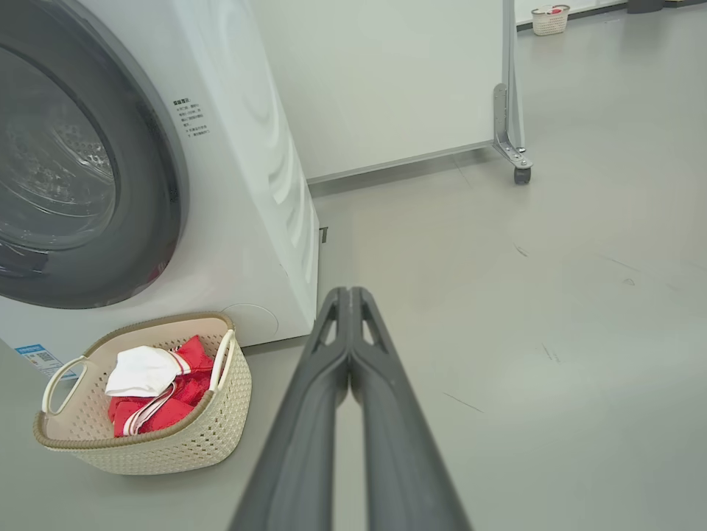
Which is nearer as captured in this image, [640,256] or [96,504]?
[96,504]

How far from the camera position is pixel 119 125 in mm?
428

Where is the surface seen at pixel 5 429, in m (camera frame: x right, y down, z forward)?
(-0.763, 0.356, 0.700)

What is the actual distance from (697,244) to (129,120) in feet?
3.195

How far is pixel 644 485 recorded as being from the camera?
0.418 m

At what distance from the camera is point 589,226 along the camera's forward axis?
82.5cm

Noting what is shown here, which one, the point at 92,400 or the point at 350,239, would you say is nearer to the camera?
the point at 92,400

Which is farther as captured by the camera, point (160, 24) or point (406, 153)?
point (406, 153)

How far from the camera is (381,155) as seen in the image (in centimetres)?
117.1

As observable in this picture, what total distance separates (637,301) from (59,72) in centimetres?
90.4

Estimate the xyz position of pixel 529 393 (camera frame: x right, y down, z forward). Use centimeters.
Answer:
(26.7, 19.5, 54.5)

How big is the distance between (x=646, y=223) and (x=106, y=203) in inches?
40.49

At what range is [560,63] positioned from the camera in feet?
6.188

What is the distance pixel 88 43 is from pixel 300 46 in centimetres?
71.5

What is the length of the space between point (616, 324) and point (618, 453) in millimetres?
230

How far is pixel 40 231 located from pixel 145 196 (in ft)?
0.802

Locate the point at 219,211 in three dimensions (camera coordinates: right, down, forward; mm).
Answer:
(-201, -81, 540)

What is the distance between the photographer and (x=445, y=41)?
0.991m

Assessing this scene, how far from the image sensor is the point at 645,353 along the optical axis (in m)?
0.554

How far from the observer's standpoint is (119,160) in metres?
0.458

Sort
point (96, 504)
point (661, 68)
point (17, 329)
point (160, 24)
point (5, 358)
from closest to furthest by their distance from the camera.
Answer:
point (160, 24) < point (96, 504) < point (17, 329) < point (5, 358) < point (661, 68)

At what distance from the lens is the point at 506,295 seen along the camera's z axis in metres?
0.722

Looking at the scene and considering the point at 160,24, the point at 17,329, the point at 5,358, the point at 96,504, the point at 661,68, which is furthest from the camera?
the point at 661,68
